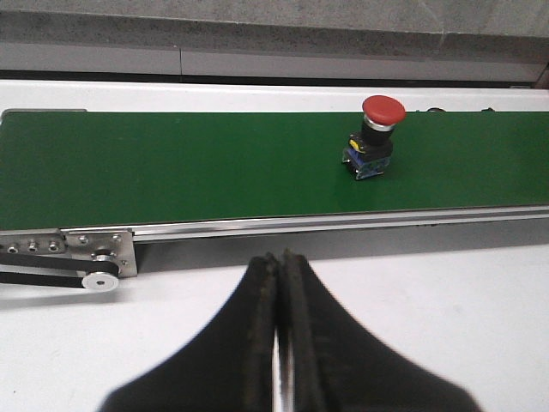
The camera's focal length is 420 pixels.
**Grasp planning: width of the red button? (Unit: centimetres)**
That'd be about 3.6 cm.

